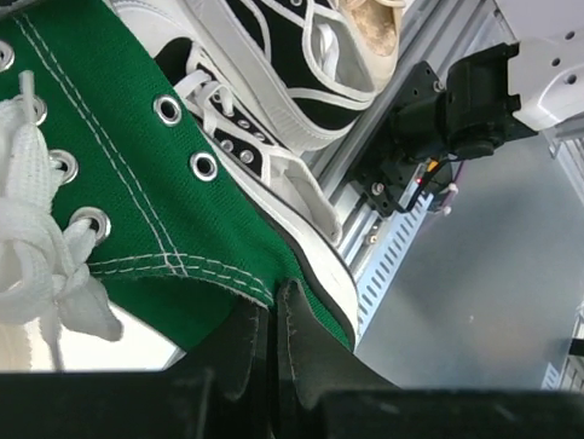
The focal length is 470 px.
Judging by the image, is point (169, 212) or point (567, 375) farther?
point (567, 375)

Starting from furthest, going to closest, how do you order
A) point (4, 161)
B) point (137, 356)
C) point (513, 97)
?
point (513, 97), point (137, 356), point (4, 161)

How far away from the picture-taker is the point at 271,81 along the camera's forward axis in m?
0.393

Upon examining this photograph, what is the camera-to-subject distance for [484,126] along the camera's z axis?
1.370 ft

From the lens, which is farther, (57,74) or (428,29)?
(428,29)

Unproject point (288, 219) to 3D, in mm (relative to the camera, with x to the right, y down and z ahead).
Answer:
(-1, 0, 150)

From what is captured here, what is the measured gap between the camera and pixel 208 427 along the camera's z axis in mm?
39

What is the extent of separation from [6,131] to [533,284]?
72.6 centimetres

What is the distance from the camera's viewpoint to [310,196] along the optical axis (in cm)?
36.3

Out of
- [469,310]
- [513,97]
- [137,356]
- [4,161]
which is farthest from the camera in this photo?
[469,310]

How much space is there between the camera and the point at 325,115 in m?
0.397

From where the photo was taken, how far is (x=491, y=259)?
2.075ft

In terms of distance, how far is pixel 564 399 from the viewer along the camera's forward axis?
0.110 ft

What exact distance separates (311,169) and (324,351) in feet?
1.260

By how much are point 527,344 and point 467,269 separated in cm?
17.3

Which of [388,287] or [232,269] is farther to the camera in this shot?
[388,287]

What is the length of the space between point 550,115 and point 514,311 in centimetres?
35.0

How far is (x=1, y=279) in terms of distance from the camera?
10.7cm

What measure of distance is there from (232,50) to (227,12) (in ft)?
0.097

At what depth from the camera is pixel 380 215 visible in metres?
0.508

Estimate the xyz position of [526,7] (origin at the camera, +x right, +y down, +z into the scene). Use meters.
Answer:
(0.330, -0.298, 0.682)

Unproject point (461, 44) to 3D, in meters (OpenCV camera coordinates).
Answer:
(0.223, -0.231, 0.636)

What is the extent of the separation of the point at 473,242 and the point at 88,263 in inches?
22.27
